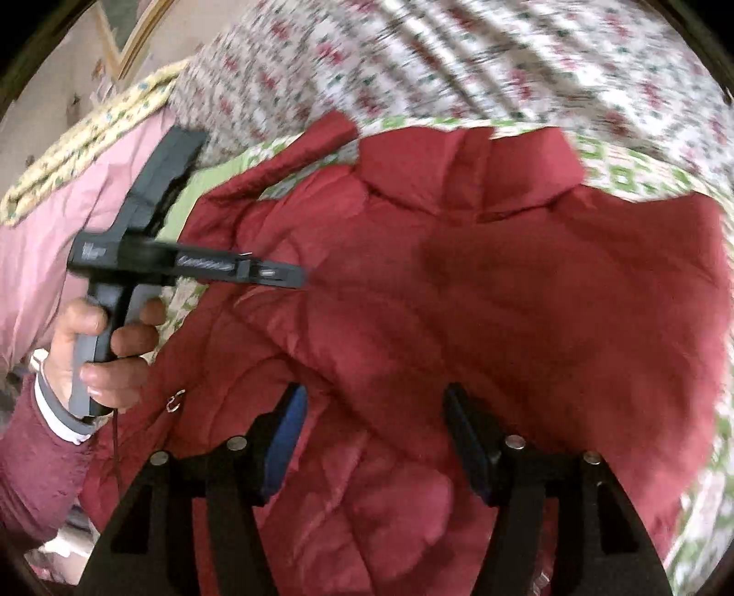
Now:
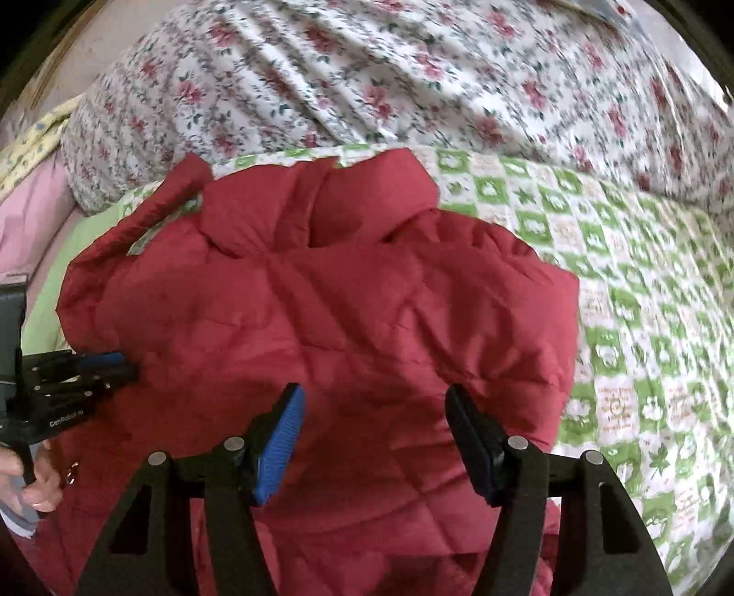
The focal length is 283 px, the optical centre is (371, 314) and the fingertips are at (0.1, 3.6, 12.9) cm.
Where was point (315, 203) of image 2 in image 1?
[487, 166]
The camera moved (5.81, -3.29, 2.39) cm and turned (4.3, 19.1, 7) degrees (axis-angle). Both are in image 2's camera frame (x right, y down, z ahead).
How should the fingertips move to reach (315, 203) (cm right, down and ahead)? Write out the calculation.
In image 1: (487, 166)
Lens distortion: too large to triangulate
Depth by eye ≈ 22.8 cm
Right of the camera ≈ -4.8 cm
Down from the camera ≈ -9.6 cm
From the fingertips = (right, down, depth) - fingertips = (-4.8, -9.6, 22.8) - (0.1, 3.6, 12.9) = (-4.9, -13.2, 9.9) cm
Would closing now pinch that exact spot? no
